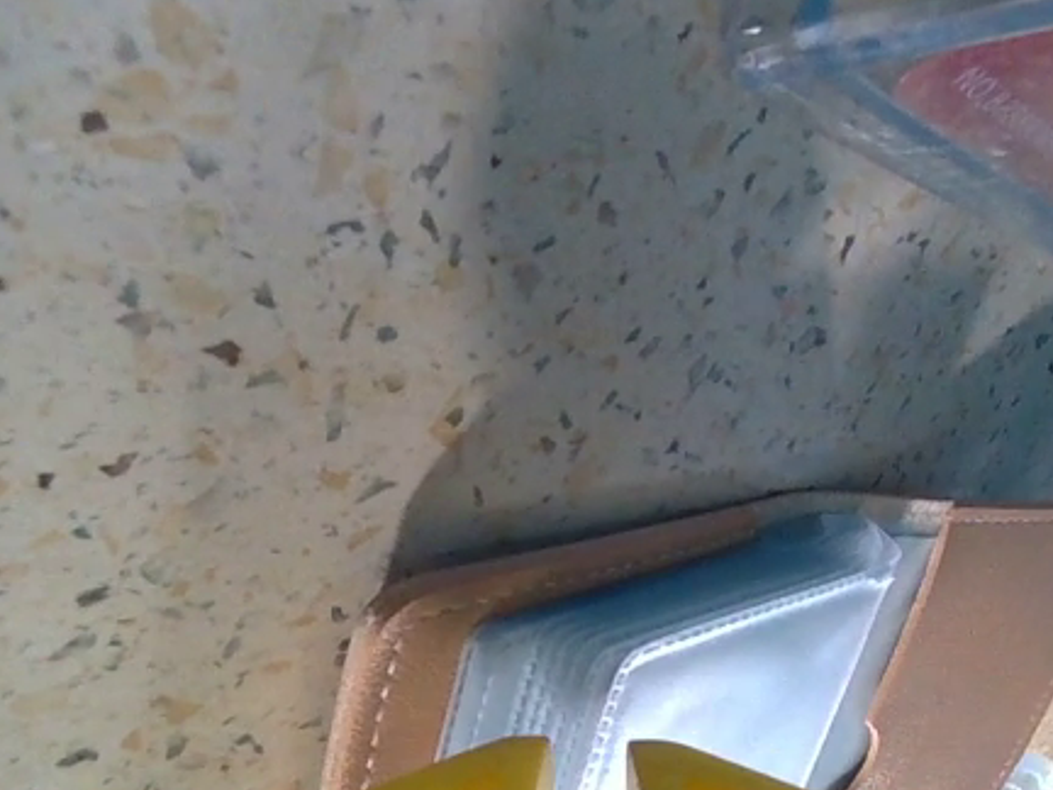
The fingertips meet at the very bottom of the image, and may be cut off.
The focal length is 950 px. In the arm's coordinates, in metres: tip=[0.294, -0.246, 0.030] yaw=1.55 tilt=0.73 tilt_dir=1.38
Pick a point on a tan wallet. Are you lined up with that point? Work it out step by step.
Tan wallet: at (978, 691)
Where the gripper would land, going straight down: (550, 751)
Offset right in the image ≈ 0.098 m
Offset up in the image ≈ -0.059 m, ignoring height (the point only appears above the landing spot because of the viewpoint)
Image right, in the arm's axes = (cos(yaw), sin(yaw)) = (cos(1.55), sin(1.55)) = (0.021, 1.000)
Image up, in the arm's axes = (-sin(yaw), cos(yaw)) = (-1.000, 0.021)
Move = offset right · image right + offset up · image up = 0.098 · (0.021, 1.000) + (-0.059) · (-1.000, 0.021) = (0.061, 0.097) m
New position = tip + move = (0.294, -0.246) + (0.061, 0.097) = (0.355, -0.149) m
Distance to move = √(0.061² + 0.097²) = 0.115 m
Lined up (within 0.02 m)? 0.115 ≥ 0.02, so no
